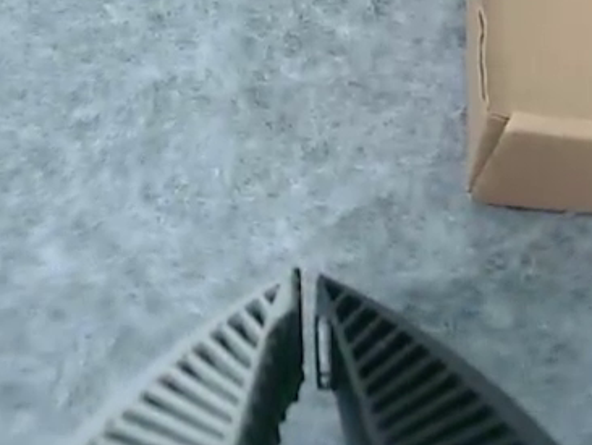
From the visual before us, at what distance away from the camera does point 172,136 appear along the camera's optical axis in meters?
0.21

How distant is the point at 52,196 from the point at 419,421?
0.14 meters

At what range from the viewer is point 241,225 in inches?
7.76

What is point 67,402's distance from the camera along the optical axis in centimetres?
18.2

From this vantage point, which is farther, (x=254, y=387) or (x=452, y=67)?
(x=452, y=67)

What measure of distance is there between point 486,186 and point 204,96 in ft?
0.27

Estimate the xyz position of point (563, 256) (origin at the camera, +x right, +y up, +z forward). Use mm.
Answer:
(72, -9, 192)

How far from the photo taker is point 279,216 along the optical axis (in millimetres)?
198

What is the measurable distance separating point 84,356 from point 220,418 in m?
0.10

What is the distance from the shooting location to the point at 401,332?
4.40 inches

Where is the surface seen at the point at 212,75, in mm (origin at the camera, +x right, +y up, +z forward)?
(-24, 42, 212)

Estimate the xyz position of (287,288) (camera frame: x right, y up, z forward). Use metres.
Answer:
(-0.001, -0.011, 0.125)

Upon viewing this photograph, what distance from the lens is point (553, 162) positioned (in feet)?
0.56

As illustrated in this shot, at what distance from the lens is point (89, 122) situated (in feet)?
0.68

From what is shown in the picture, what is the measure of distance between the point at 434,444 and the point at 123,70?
0.16 m

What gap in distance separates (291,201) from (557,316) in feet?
0.25

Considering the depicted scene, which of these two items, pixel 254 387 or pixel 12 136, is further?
pixel 12 136

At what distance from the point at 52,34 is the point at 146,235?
7.1 centimetres

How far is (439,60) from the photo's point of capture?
0.707ft

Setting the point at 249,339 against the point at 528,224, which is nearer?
the point at 249,339

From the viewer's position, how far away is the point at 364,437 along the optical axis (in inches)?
3.82
